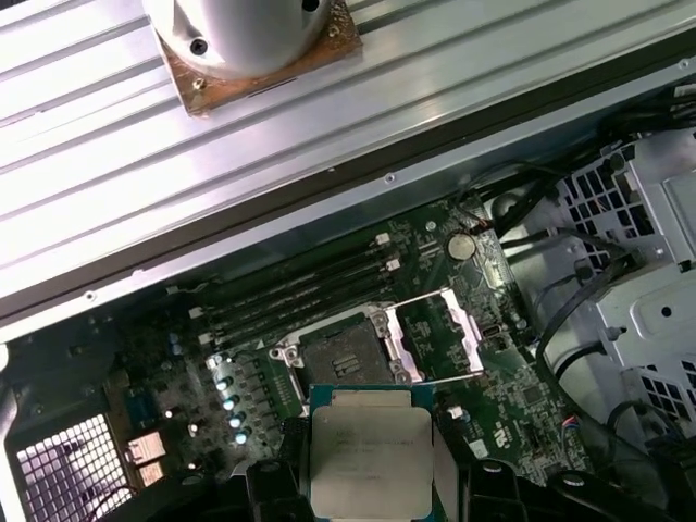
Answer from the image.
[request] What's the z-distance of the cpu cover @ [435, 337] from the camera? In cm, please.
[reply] 32.7 centimetres
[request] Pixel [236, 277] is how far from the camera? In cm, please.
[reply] 33.2 centimetres
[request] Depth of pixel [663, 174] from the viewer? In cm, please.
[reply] 25.1 centimetres
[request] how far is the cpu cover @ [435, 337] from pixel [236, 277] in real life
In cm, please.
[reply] 15.8 centimetres
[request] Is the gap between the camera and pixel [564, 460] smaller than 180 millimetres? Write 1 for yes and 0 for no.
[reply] 0
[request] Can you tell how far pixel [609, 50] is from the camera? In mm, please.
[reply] 357 millimetres
